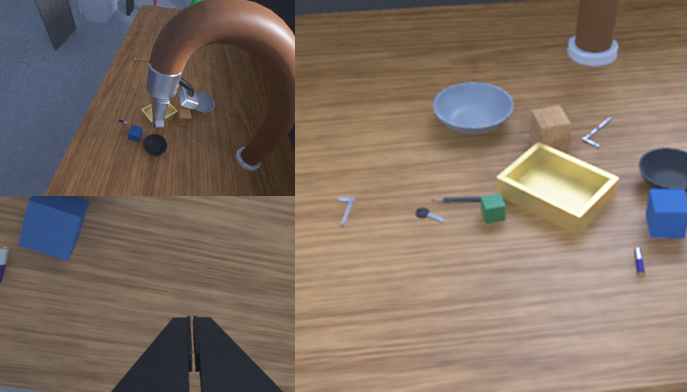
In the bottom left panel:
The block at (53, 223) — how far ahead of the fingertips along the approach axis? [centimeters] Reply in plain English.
The forward distance from the fingertips along the approach axis to the block at (53, 223) is 21.1 centimeters.
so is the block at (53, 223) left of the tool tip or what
yes
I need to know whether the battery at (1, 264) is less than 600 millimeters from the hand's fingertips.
yes
